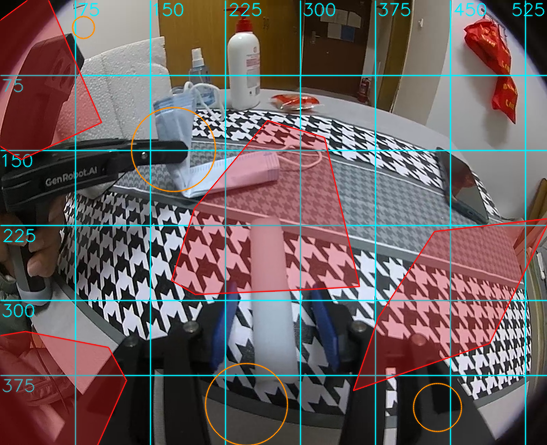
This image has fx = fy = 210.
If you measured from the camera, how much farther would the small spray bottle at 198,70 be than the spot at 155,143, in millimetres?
165

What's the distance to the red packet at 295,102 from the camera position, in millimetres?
294

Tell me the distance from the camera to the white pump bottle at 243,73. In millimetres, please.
263

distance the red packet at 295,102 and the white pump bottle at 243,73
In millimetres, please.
99

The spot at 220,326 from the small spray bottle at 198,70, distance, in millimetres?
430

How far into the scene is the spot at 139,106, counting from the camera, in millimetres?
185

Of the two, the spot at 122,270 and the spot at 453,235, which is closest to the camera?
spot at 122,270

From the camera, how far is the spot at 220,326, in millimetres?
80

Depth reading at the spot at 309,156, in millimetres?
222

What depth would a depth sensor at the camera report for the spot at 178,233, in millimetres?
156

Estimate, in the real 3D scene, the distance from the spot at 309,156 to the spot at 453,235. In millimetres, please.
183

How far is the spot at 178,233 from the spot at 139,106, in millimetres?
184

